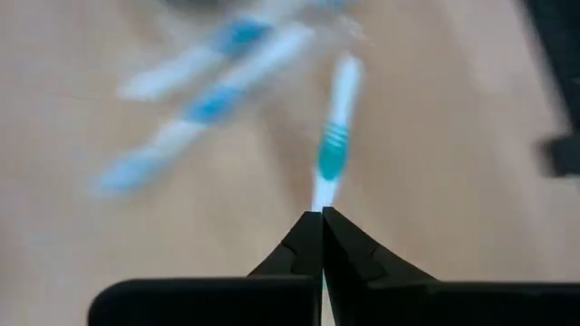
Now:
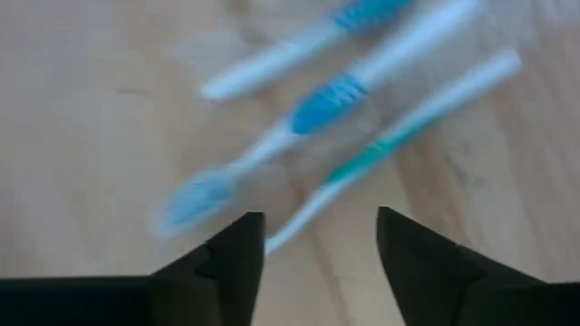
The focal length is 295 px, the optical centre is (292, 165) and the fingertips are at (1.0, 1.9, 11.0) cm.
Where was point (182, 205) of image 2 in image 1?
[119, 175]
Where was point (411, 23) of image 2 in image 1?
[266, 44]
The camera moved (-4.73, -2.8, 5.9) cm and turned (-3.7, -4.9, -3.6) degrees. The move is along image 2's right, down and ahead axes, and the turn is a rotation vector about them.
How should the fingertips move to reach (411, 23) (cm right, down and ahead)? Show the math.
In image 1: (266, 44)
Lens distortion: small
With the camera's turn undone = (266, 44) rotated by (3.7, 4.9, 3.6) degrees = (299, 21)
Shift in x = 299 - 411 = -112 px
Pixels from centre = 299 - 292 = 7 px
Depth = (focal length * move right - pixels from centre * move ahead) / shift = (295 * (-4.73) - 7 * 5.9) / (-112) = (-1395.35 - 41.3) / (-112) = -1436.65 / (-112) = 12.8 cm
Right of the camera = (x - centre x) * depth / focal length = (411 - 292) * 12.8 / 295 = 5.2 cm
Down from the camera = (y - centre y) * depth / focal length = (23 - 165) * 12.8 / 295 = -6.2 cm
Offset = (right, down, depth) - fingertips = (5.2, -6.2, 12.8) - (1.0, 1.9, 11.0) = (4.2, -8.1, 1.8) cm
Between the fingers? no
